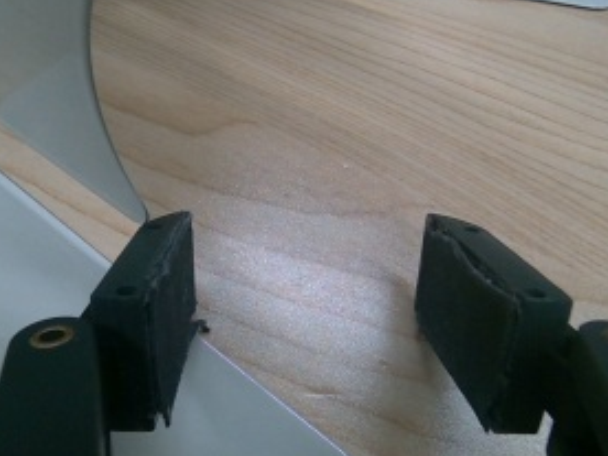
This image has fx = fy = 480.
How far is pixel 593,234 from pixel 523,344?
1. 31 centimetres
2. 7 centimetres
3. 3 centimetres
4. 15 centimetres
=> 2.
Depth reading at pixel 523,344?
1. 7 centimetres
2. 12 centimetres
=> 1.
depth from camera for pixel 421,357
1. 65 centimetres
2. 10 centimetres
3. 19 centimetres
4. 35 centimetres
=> 2.
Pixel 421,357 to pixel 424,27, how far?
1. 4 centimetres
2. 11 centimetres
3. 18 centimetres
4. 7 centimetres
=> 2.
